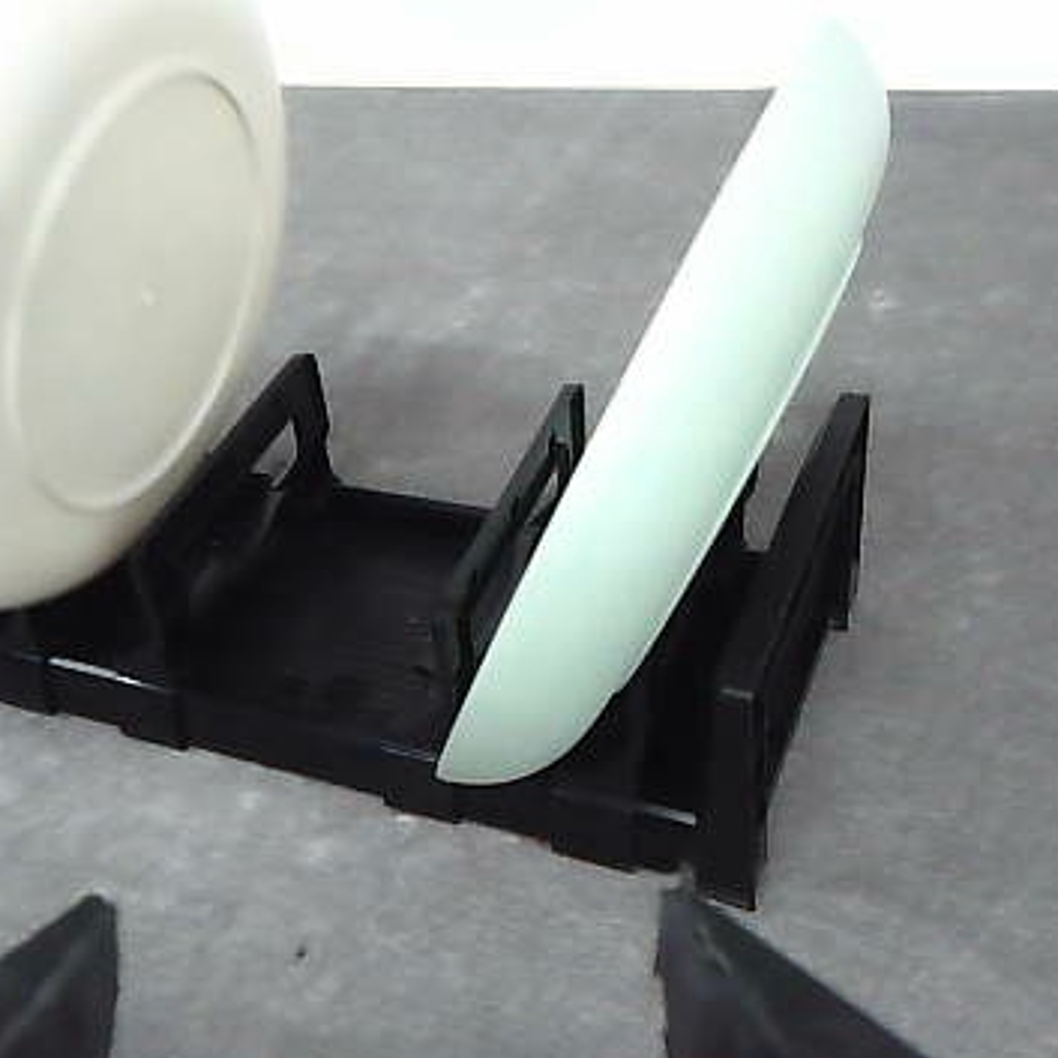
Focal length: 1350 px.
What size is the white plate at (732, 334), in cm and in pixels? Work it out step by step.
Real span ≈ 16.7 cm
Edges: (502, 781), (870, 68)
Apparent span = sqrt((870 - 502)^2 + (781 - 68)^2) = 802 px
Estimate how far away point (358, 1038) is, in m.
0.341
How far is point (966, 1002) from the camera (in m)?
0.321
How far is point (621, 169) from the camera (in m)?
0.655
